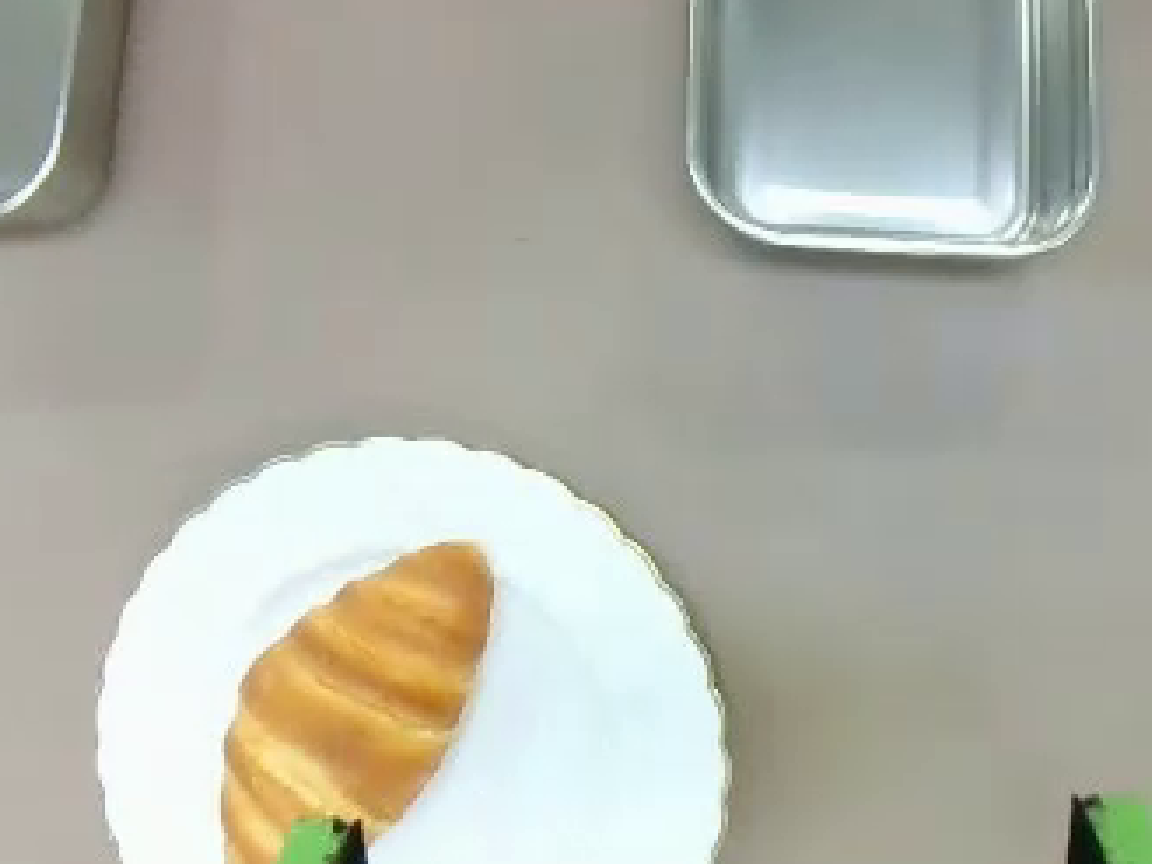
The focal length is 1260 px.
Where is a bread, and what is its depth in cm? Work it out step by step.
Position in the image: (348, 711)
Opposite edges: (280, 638), (419, 790)
Size in the image = sqrt((419 - 280)^2 + (790 - 638)^2) = 206 px
Physical size: about 6.7 cm
Depth = focal length * physical size / size in the image = 1260 * 6.7 / 206 = 41.0 cm
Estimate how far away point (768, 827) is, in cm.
42.4
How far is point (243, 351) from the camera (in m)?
0.429
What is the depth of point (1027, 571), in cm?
42.0
